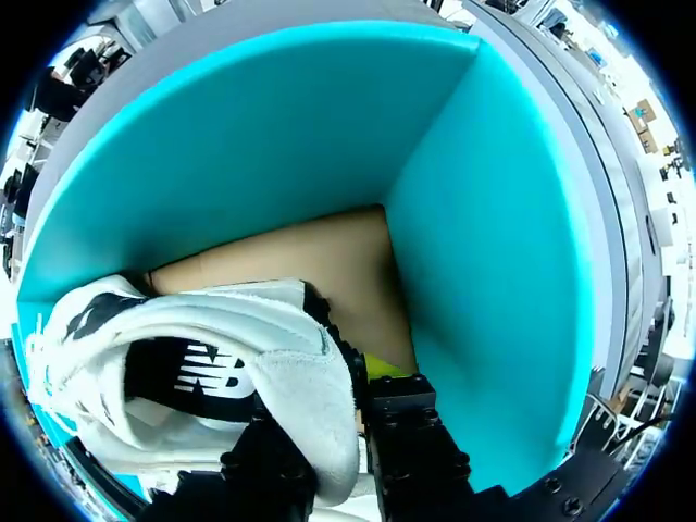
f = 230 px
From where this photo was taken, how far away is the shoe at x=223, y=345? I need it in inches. That's 3 inches.
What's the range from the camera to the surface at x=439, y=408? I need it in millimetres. 120 millimetres.
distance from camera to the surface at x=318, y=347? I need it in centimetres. The surface at x=318, y=347 sits about 8 centimetres away.
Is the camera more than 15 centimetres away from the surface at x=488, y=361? No
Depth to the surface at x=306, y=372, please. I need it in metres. Around 0.07 metres.
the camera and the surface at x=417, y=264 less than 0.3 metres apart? Yes
